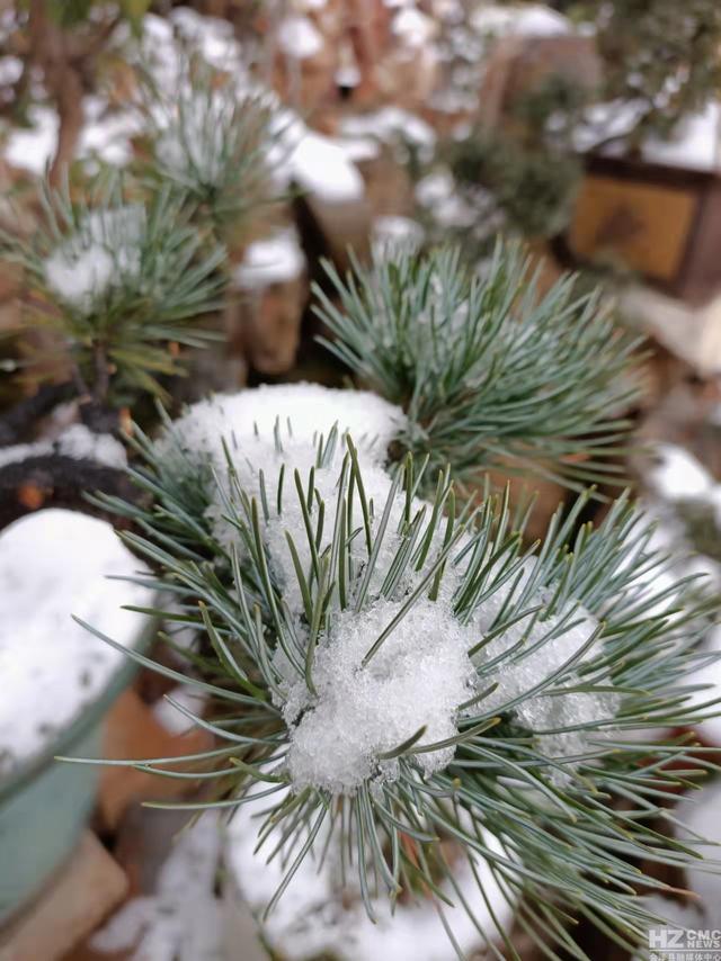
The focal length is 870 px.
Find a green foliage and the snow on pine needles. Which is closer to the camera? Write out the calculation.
Green foliage: pixel (487, 365), depth ≈ 22.7 cm
Snow on pine needles: pixel (373, 593), depth ≈ 16.3 cm
Comparison: 16.3 < 22.7
Closer to the camera: snow on pine needles
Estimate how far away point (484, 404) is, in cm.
22.7
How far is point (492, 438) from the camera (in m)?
0.234
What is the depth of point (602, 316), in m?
0.246
